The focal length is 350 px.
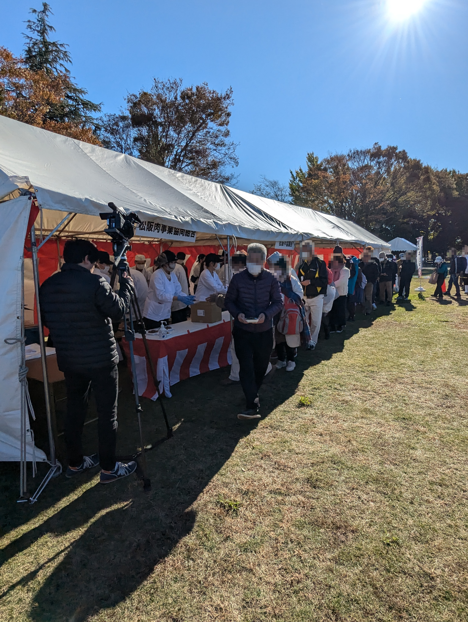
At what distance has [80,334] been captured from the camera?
257cm

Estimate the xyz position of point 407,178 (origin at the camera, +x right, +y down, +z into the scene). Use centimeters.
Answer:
(1683, -1281, 3419)

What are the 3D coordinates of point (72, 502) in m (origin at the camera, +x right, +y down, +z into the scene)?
(-1.22, 1.45, 2.67)

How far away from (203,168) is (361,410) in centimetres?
2024

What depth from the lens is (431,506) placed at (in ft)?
8.49

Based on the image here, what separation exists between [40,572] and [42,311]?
1663 mm

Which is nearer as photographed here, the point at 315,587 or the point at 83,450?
the point at 315,587

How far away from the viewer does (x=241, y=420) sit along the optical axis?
3.97 metres

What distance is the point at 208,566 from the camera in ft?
6.98

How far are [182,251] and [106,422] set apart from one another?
9.18 metres

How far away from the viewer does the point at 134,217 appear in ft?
10.0

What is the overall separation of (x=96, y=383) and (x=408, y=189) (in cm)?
3724

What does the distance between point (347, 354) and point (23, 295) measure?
212 inches

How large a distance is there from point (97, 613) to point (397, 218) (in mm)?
42256

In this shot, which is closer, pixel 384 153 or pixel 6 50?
pixel 6 50

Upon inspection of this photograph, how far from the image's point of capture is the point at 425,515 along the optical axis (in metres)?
2.50

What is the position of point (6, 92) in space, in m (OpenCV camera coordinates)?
(-8.04, -7.74, 12.48)

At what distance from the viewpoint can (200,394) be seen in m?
4.70

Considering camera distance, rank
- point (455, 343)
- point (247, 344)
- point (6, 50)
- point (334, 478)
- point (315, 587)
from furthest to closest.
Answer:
point (6, 50), point (455, 343), point (247, 344), point (334, 478), point (315, 587)

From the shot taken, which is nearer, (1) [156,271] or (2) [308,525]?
(2) [308,525]

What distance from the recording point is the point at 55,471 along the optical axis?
298 centimetres

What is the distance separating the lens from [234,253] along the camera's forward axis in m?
7.61

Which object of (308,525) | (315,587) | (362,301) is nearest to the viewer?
(315,587)
